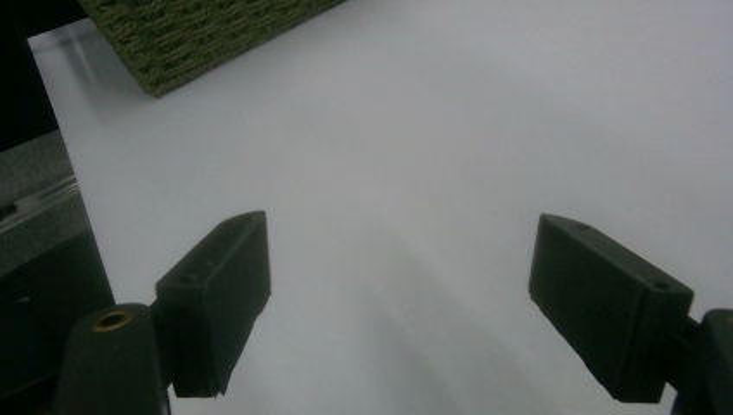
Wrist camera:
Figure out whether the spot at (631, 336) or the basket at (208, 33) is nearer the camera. the spot at (631, 336)
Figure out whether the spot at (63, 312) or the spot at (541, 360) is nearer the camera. the spot at (541, 360)
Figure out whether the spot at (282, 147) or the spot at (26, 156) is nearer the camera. the spot at (282, 147)
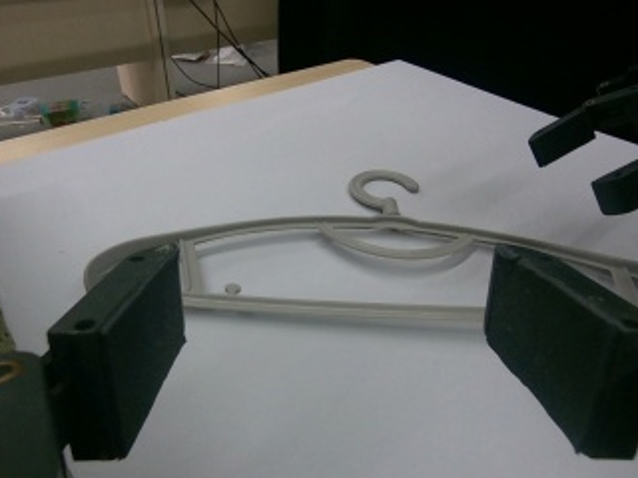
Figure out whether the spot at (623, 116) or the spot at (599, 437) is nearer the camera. the spot at (599, 437)
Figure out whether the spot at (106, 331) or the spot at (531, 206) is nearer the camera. the spot at (106, 331)
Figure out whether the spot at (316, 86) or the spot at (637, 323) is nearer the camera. the spot at (637, 323)
